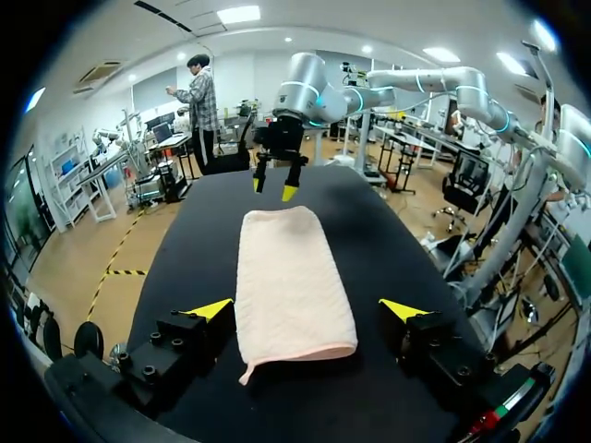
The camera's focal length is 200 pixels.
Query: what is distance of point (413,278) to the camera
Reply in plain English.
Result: The camera sees point (413,278) at a depth of 36.2 cm.
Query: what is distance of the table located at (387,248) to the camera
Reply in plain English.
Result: The camera sees the table located at (387,248) at a depth of 43.3 cm.
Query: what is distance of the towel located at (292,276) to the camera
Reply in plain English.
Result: The camera sees the towel located at (292,276) at a depth of 35.4 cm.
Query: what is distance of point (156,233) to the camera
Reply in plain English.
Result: The camera sees point (156,233) at a depth of 153.0 cm.
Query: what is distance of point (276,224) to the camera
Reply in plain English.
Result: The camera sees point (276,224) at a depth of 46.3 cm.
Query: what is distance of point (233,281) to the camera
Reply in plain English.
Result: The camera sees point (233,281) at a depth of 34.9 cm.
